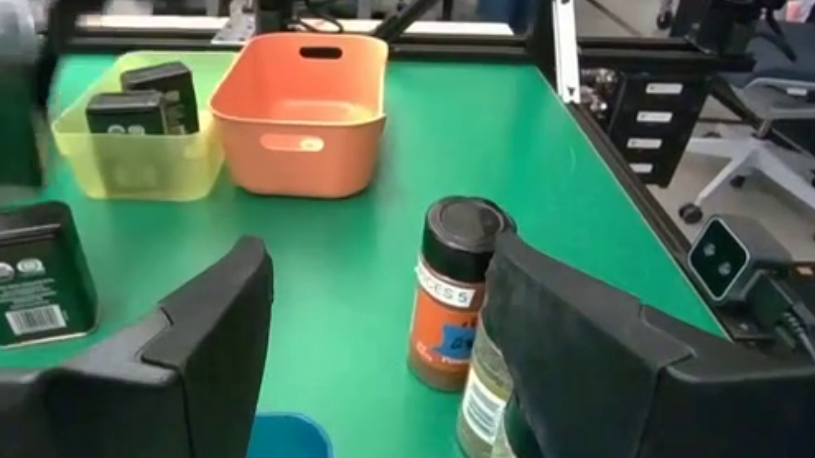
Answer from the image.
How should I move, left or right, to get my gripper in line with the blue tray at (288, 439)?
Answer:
left
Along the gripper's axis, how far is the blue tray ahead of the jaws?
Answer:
72 mm
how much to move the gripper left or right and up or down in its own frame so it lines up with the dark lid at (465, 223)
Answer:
right 56 mm / down 58 mm
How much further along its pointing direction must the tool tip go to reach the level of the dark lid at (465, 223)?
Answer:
142 mm
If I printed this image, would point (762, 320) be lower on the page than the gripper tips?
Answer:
yes
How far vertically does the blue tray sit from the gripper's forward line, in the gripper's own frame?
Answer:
down 123 mm
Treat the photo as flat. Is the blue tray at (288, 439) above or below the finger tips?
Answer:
below
